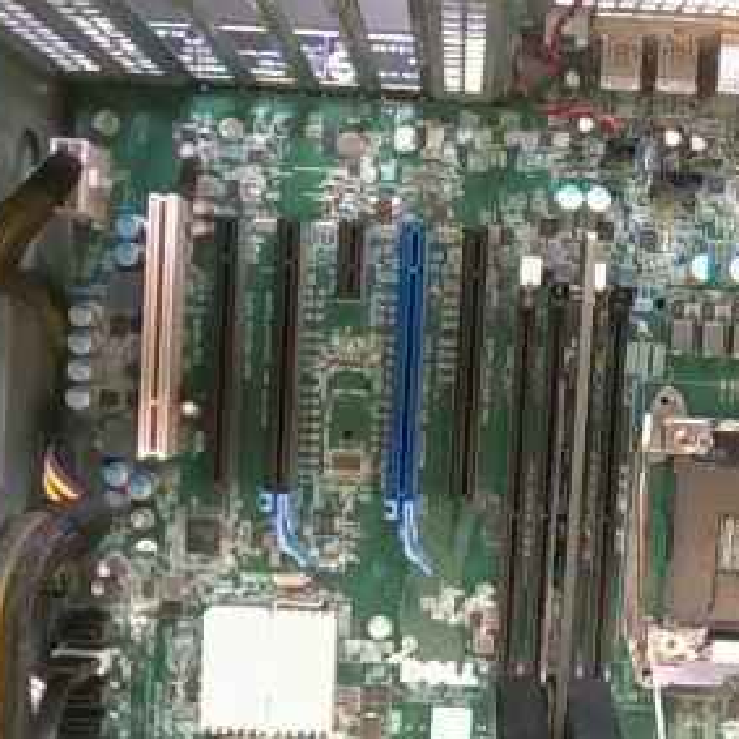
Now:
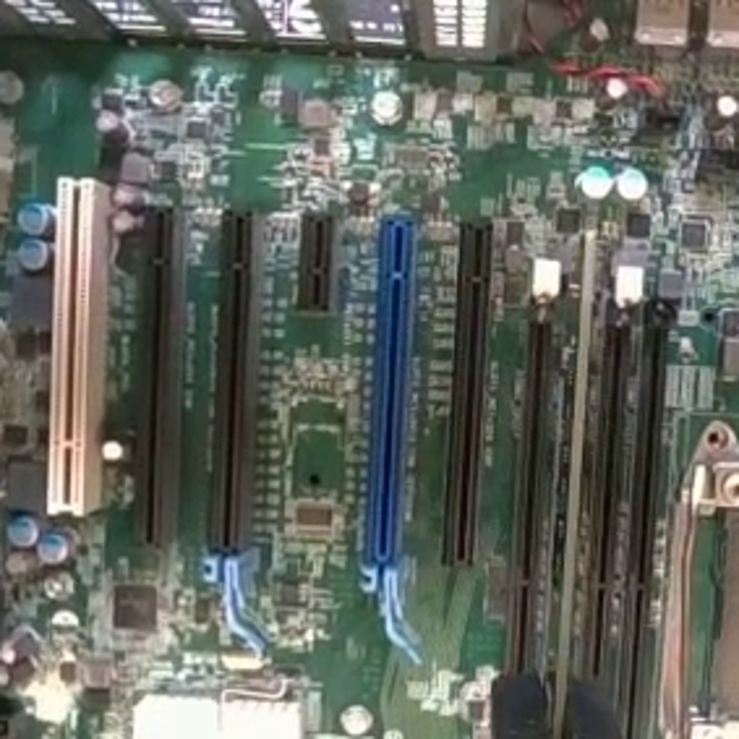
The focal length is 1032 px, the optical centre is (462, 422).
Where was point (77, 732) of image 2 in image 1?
[154, 638]
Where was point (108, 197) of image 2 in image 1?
[187, 209]
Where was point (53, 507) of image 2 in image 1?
[142, 452]
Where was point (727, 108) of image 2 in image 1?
[672, 139]
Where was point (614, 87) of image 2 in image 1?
[584, 123]
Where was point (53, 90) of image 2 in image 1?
[142, 125]
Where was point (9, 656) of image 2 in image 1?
[104, 572]
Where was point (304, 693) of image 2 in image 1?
[337, 605]
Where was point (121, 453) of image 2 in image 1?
[195, 411]
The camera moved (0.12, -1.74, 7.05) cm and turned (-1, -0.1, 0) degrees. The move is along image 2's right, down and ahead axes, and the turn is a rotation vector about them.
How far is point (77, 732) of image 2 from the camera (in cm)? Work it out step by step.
Same point in image 1: (154, 638)
Lens distortion: small
Corrected for the turn = (154, 638) rotated by (1, 0.1, 0) degrees = (157, 619)
Disparity in y = 619 - 732 = -113 px
Pixels from centre = 619 - 422 = 197 px
Depth = (focal length * move down - pixels from centre * move ahead) / disparity = (1032 * (-1.74) - 197 * 7.05) / (-113) = (-1795.68 - 1388.85) / (-113) = -3184.53 / (-113) = 28.2 cm
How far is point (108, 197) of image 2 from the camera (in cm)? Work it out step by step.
Same point in image 1: (187, 209)
Lens distortion: small
Corrected for the turn = (187, 209) rotated by (1, 0.1, 0) degrees = (188, 190)
Disparity in x = 188 - 108 = 80 px
Pixels from centre = 188 - 462 = -274 px
Depth = (focal length * move right - pixels from centre * move ahead) / disparity = (1032 * 0.12 - (-274) * 7.05) / 80 = (123.84 - (-1931.7)) / 80 = 2055.54 / 80 = 25.7 cm
